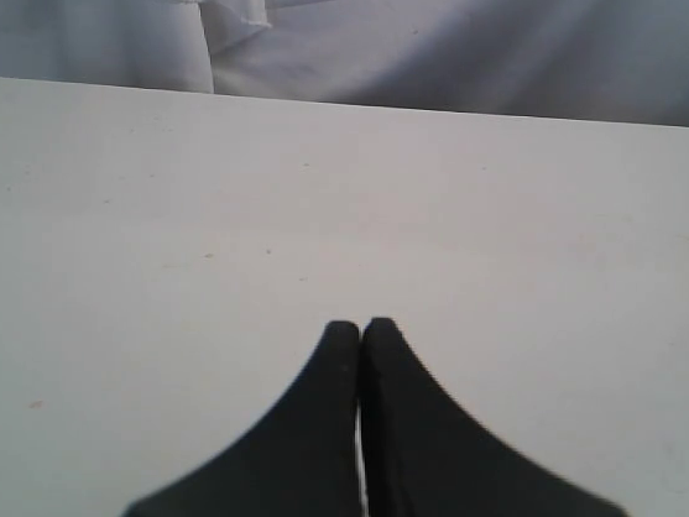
Relative to the camera, the spot at (281, 93) sits at a depth of 90.3 centimetres.
The spot at (506, 97) lies at roughly 86.3 centimetres from the camera.
The vector from the spot at (506, 97) to the spot at (427, 175) has a length of 38.4 centimetres.
Comparing the spot at (510, 491) and the spot at (135, 34), the smaller distance from the camera belongs to the spot at (510, 491).
The straight-line distance between the spot at (621, 207) and the spot at (37, 291) is 45.2 centimetres.
The range from the camera to the spot at (621, 207) is 51.3 centimetres.
